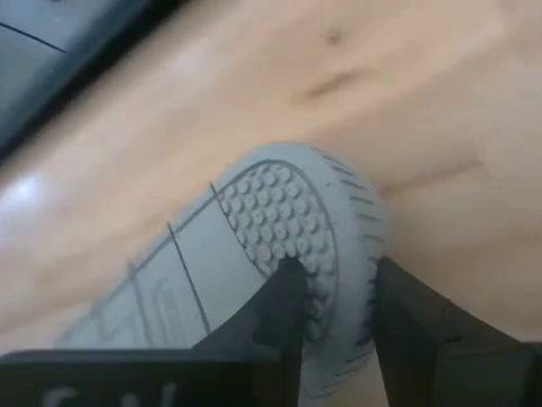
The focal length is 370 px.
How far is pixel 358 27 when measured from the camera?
0.144 meters

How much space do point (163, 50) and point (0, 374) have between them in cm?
20.6

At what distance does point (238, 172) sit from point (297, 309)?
0.208 feet

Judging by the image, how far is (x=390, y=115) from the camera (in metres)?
0.134

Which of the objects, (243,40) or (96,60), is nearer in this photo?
(243,40)

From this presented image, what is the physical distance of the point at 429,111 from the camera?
0.414 ft

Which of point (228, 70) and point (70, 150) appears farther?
point (70, 150)

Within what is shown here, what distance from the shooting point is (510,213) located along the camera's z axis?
11.0 centimetres

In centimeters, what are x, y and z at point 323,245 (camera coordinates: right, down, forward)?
(1.4, 1.1, 9.8)

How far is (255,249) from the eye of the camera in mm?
118

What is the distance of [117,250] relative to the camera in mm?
223

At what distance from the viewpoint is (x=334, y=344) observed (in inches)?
3.69

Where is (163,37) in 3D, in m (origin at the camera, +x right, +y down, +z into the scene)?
(-0.060, -0.093, 0.212)

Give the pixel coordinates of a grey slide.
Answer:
(250, 254)

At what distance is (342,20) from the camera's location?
0.487ft

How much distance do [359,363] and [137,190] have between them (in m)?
0.166

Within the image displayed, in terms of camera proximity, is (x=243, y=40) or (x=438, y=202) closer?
(x=438, y=202)

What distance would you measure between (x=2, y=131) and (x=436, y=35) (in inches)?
12.31
